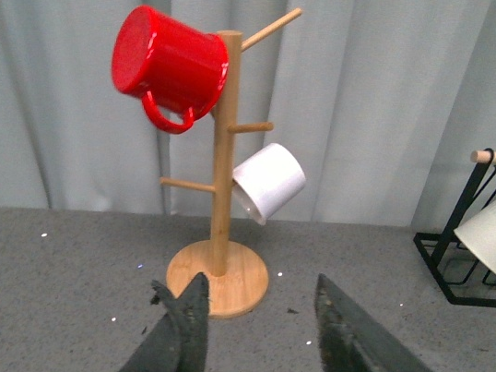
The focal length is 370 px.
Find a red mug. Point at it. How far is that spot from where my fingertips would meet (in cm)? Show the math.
Where the fingertips would meet: pixel (259, 284), depth ≈ 10.2 cm
Red mug: pixel (171, 65), depth ≈ 26.5 cm
Ahead = object depth - fingertip depth = 26.5 - 10.2 = 16.3 cm
Right of the fingertips ≈ -4.8 cm
Down from the fingertips ≈ -12.9 cm
Distance = sqrt(ahead^2 + right^2 + down^2) = sqrt(16.3^2 + (-4.8)^2 + (-12.9)^2) = 21.3 cm
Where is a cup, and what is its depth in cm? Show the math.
Position in the image: (269, 179)
Edge pixels: (247, 159), (287, 202)
Size in the image = sqrt((287 - 247)^2 + (202 - 159)^2) = 59 px
Real size ≈ 6.3 cm
Depth = focal length * real size / size in the image = 370 * 6.3 / 59 = 39.5 cm
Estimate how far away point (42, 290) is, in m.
0.44
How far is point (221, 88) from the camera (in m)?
0.29
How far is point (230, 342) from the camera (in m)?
0.40
